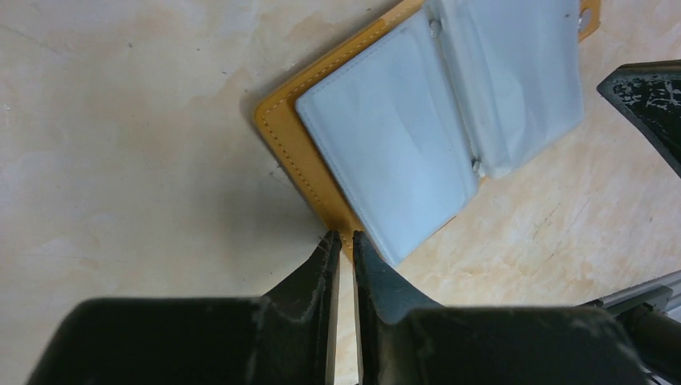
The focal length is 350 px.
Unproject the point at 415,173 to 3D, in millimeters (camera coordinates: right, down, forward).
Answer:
(32, -8, 147)

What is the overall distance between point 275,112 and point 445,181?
83 mm

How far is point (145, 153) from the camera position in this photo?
10.6 cm

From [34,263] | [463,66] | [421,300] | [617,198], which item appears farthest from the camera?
[617,198]

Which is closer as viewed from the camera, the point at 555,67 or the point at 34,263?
the point at 34,263

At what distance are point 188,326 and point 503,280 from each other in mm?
244

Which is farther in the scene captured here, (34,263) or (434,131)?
(434,131)

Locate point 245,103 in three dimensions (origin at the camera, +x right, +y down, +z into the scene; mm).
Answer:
(-31, -30, 115)

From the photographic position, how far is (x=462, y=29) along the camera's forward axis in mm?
130

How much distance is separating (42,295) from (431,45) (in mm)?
155

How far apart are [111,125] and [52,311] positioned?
0.081 m

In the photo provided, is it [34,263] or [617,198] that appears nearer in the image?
[34,263]

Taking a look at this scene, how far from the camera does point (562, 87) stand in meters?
0.163

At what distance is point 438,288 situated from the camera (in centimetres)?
20.4

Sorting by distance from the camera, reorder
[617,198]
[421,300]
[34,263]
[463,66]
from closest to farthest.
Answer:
1. [421,300]
2. [34,263]
3. [463,66]
4. [617,198]

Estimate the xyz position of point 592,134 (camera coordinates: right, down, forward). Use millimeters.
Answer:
(170, -39, 229)

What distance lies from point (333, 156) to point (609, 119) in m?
0.220

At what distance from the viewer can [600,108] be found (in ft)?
0.731

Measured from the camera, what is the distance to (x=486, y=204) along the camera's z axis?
199mm

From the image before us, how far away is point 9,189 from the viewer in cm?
9.3

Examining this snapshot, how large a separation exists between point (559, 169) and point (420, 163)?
135mm

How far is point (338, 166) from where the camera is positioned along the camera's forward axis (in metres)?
0.129

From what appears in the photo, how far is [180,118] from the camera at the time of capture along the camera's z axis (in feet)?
0.352
